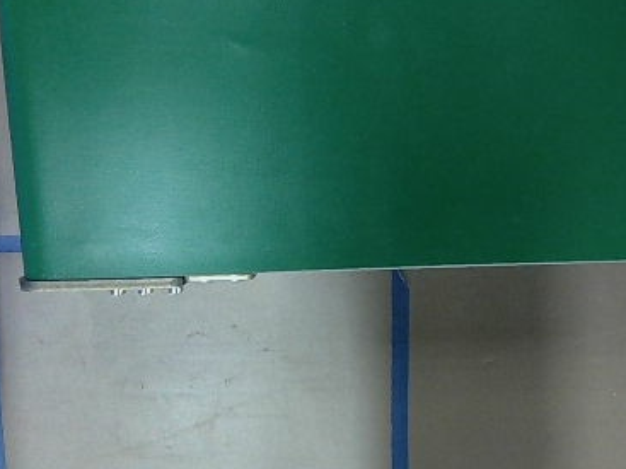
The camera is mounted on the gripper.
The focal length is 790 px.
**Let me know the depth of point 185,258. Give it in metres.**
0.374 m

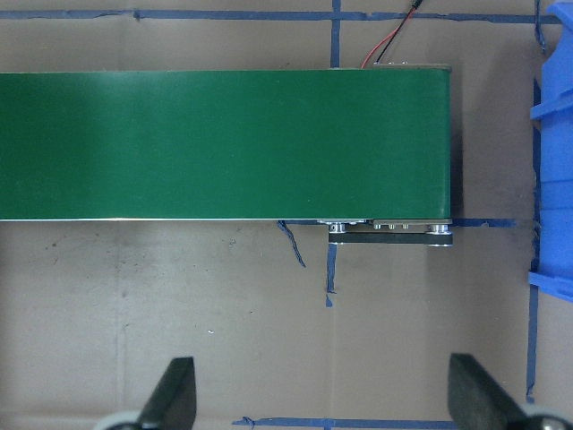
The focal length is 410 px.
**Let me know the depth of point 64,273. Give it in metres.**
0.492 m

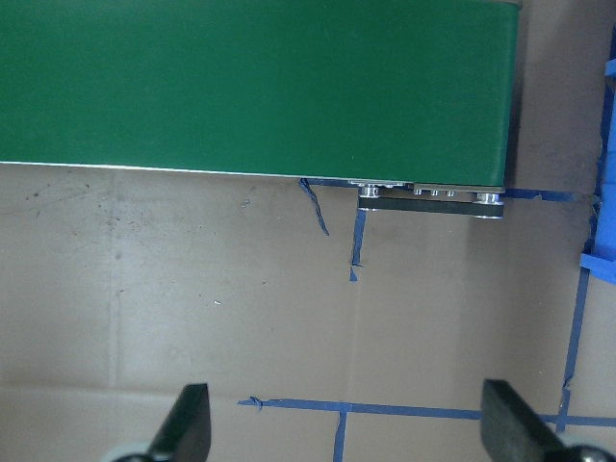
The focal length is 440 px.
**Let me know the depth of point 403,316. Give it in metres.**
0.467 m

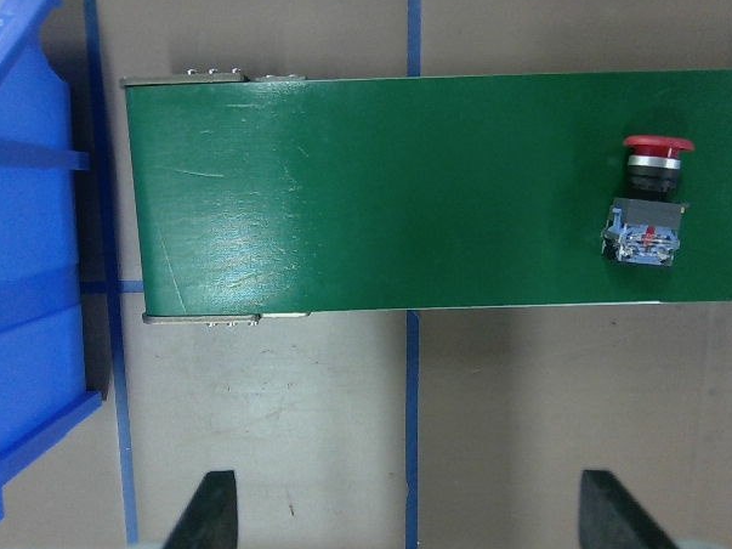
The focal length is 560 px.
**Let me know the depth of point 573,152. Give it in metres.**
0.352 m

